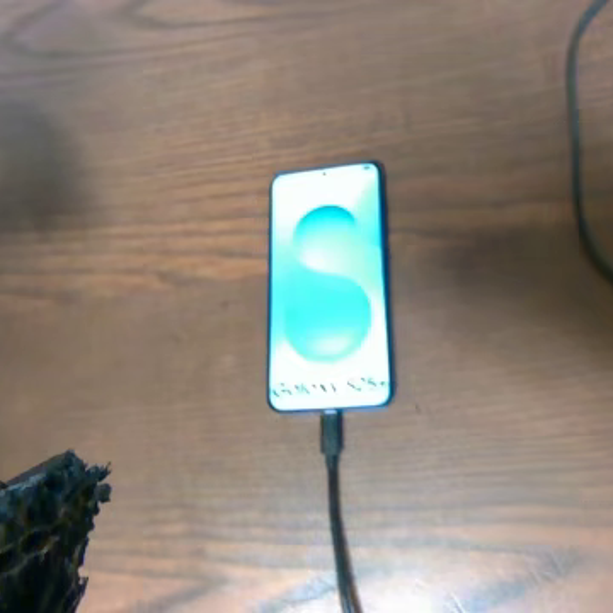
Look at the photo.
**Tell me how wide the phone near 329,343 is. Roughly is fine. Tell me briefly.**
Approximately 74 millimetres.

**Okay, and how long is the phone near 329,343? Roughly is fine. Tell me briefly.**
About 155 millimetres.

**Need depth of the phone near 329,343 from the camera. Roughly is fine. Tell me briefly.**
Its depth is about 328 millimetres.

